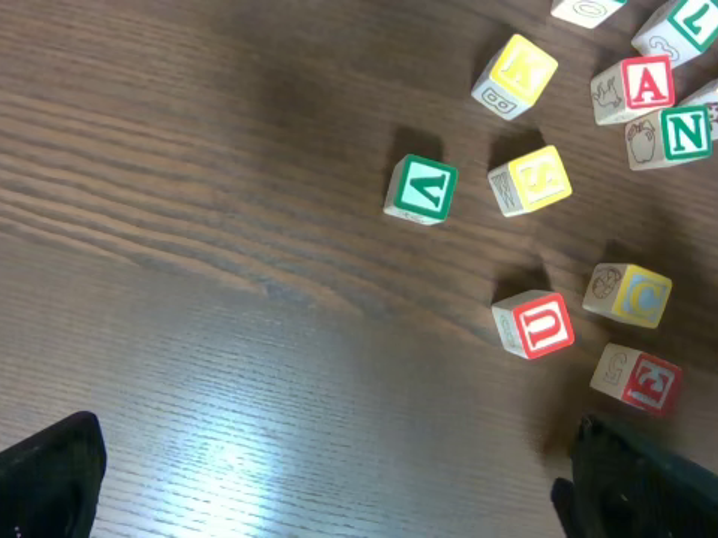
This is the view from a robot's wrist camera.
Could you figure out which of the spot at pixel 567,419 and the spot at pixel 45,145 is farther away?
a. the spot at pixel 567,419
b. the spot at pixel 45,145
a
I'd like the distance from the camera to the spot at pixel 459,450.
a. 0.039 metres
b. 0.152 metres
c. 0.077 metres
d. 0.301 metres
d
Checking: how far is the spot at pixel 427,230 from my camera right now?
a. 0.297 metres
b. 0.608 metres
a
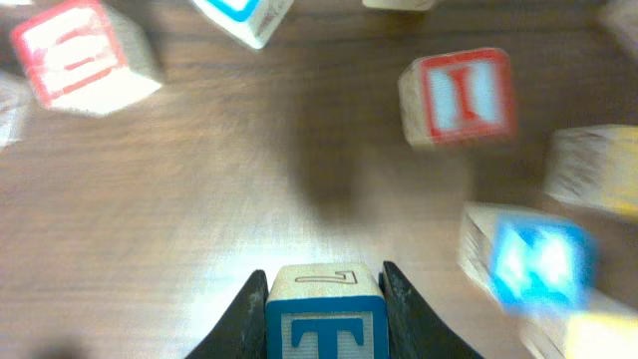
Could you figure out which of the spot at pixel 489,280 and the spot at pixel 470,221 is farther away?
a. the spot at pixel 470,221
b. the spot at pixel 489,280
a
I'd like the distance from the camera to the spot at pixel 596,124.
a. 0.315 metres
b. 0.143 metres
c. 0.467 metres
d. 0.212 metres
b
Checking: how far is the spot at pixel 50,108 from my camera right now?
a. 0.292 metres
b. 0.153 metres
b
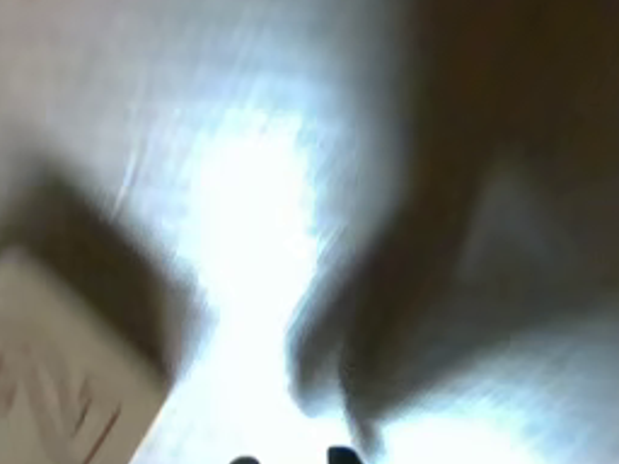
I'd like the distance from the camera to the spot at pixel 325,392.
a. 0.031 metres
b. 0.057 metres
c. 0.017 metres
d. 0.104 metres
d
Checking: how far is the spot at pixel 177,293 from my camera right now?
a. 0.175 metres
b. 0.103 metres
b
